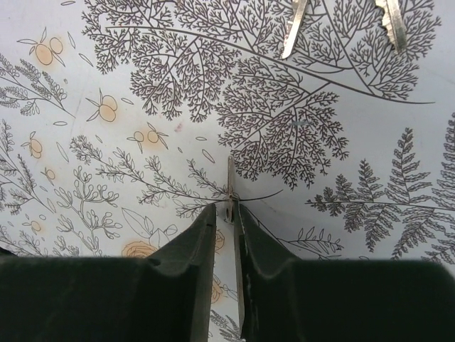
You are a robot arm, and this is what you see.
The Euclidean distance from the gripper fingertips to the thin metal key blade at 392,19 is 4.3 inches.
